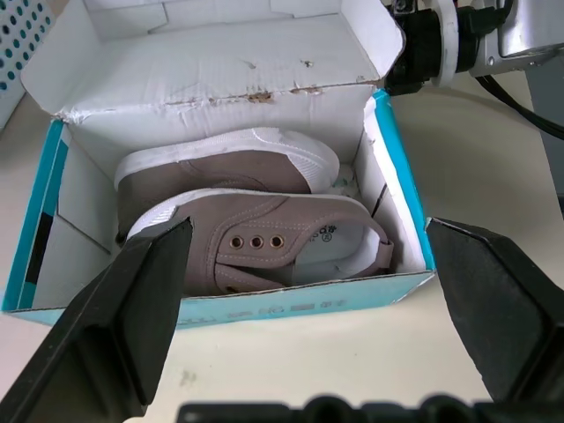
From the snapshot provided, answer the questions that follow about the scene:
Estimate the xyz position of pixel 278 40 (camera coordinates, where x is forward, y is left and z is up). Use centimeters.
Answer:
(26.4, 0.2, 13.3)

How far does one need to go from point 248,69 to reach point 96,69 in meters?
0.119

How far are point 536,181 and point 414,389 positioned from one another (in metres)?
0.194

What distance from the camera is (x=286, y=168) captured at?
21.8 centimetres

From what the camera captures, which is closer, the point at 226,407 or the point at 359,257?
the point at 226,407

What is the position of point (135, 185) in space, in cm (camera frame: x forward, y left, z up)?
(22.7, 9.6, 1.8)

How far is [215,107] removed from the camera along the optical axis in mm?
229

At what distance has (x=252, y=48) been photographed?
260 millimetres

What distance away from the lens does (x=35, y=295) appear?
0.176 metres

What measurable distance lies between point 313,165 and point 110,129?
0.462 feet

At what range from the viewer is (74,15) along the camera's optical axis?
26.9 centimetres

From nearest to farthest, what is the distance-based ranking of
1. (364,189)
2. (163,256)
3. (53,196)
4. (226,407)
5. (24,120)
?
(226,407) → (163,256) → (53,196) → (364,189) → (24,120)

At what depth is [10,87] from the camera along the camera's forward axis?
0.345 metres

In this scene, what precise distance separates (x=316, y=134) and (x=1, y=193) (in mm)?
276

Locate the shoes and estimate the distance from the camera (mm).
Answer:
(256, 207), 198 mm

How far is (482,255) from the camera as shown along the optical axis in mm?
77

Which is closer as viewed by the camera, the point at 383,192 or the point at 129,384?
the point at 129,384

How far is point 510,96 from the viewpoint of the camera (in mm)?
308
